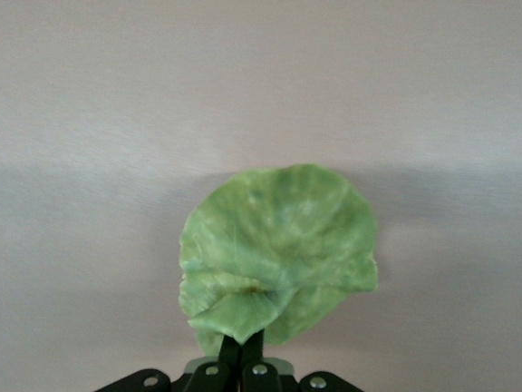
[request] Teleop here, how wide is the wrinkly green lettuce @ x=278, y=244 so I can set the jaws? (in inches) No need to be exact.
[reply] around 3 inches
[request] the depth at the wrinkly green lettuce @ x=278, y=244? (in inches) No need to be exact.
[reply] around 6 inches
